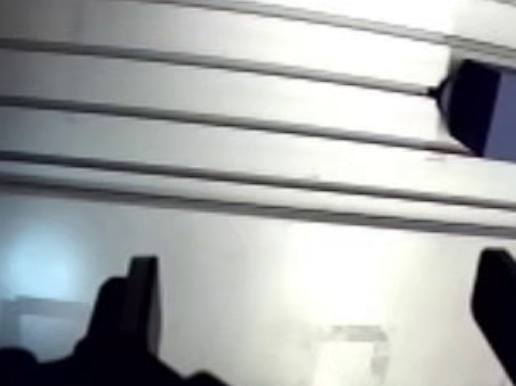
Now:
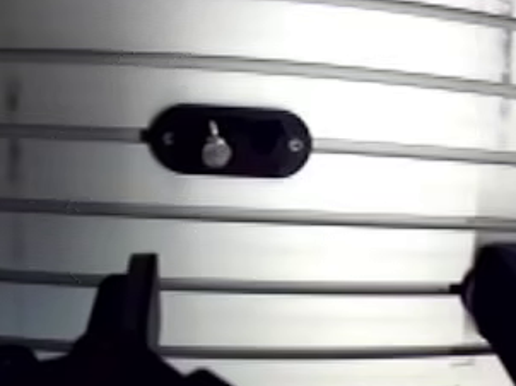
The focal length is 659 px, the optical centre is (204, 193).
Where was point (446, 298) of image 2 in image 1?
[424, 99]
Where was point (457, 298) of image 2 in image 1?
[433, 100]
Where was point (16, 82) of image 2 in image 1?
out of view
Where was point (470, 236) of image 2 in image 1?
[446, 51]
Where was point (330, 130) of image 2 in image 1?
out of view
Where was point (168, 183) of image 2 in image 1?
out of view
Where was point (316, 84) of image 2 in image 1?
out of view
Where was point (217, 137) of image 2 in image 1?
out of view
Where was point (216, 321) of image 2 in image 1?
[235, 95]
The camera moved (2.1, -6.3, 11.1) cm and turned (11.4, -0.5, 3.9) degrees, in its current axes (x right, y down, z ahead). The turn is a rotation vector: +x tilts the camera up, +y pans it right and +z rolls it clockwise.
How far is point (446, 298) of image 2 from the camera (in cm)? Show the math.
Match in image 1: (424, 99)
Lens distortion: too large to triangulate
Estimated depth ≈ 46.1 cm
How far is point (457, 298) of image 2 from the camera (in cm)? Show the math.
Match in image 1: (433, 100)
Lens distortion: too large to triangulate
Estimated depth ≈ 46.2 cm
